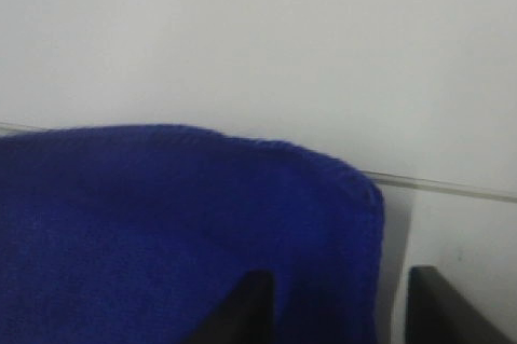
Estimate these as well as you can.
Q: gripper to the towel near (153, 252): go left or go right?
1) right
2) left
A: 2
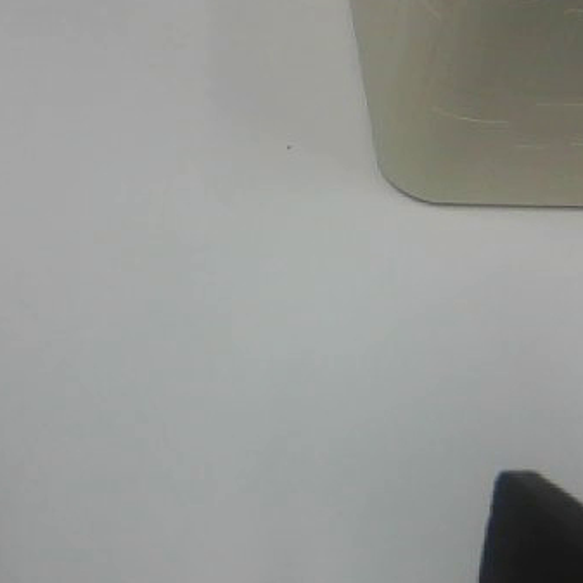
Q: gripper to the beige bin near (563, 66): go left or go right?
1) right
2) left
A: 1
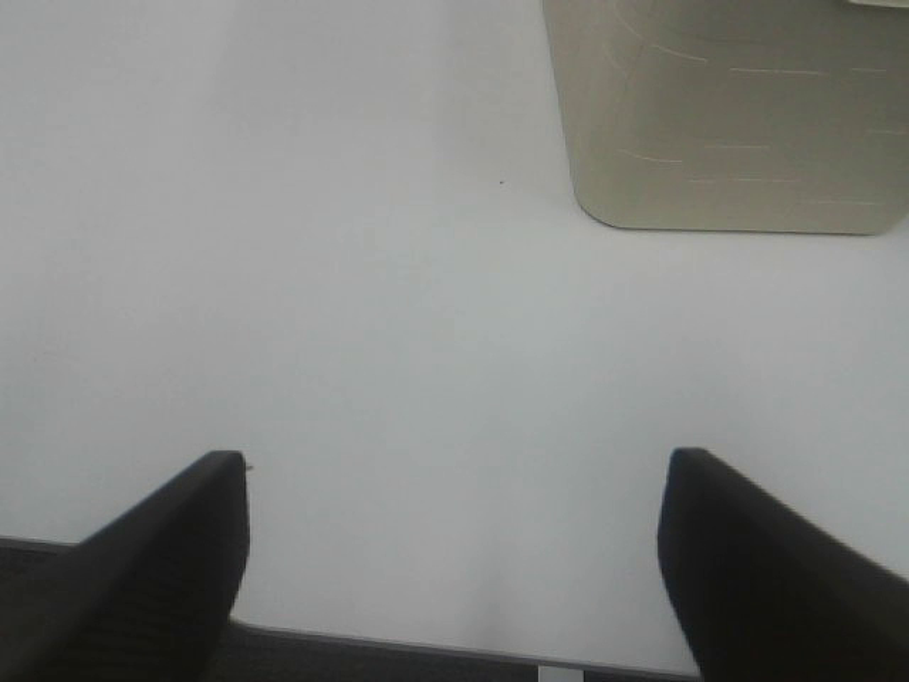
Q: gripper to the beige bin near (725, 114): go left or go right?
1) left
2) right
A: 2
